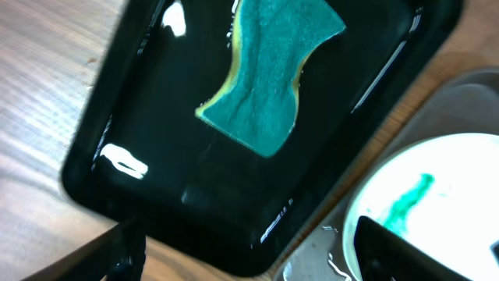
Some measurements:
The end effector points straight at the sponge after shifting 2.2 centimeters right and 6.6 centimeters up.
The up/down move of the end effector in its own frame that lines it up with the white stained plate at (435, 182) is 6.6 centimeters down.
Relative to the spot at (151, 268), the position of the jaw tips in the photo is higher.
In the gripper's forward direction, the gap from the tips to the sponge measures 11.1 centimeters.
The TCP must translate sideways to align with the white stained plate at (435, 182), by 17.4 centimeters right.
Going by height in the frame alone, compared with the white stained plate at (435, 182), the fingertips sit lower.
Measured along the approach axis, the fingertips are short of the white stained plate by 12.4 centimeters.
